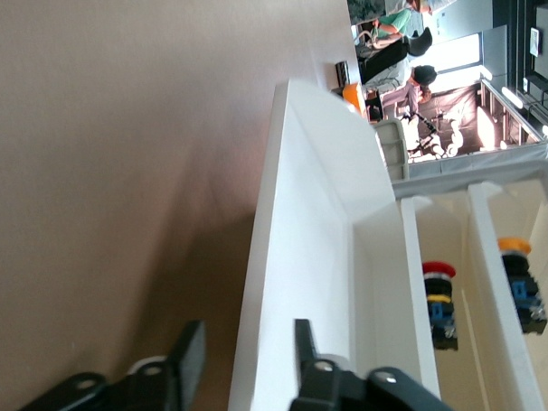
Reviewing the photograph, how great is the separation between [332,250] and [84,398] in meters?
0.259

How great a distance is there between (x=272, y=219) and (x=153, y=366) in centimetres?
10.2

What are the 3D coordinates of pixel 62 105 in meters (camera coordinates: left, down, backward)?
(0.111, -0.053, -0.182)

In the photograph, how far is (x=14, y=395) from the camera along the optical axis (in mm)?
144

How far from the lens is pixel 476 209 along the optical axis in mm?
342

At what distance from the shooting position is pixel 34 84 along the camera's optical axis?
6.65 inches

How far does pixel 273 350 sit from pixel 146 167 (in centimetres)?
14.2

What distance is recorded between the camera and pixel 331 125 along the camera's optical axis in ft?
0.995

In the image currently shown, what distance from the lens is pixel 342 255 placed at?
14.33 inches

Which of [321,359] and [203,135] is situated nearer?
[321,359]

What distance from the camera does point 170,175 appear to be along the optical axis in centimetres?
25.5

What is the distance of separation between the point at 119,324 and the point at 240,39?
33.3 cm

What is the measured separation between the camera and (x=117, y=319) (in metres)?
0.196

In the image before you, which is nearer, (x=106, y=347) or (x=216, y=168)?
(x=106, y=347)

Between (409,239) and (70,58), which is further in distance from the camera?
(409,239)

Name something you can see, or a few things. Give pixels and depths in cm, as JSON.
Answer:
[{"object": "red-capped button", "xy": [439, 293], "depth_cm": 32.9}]

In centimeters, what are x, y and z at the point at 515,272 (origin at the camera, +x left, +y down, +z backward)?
(-21.2, 5.9, -30.6)

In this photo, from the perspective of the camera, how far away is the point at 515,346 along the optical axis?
0.881ft
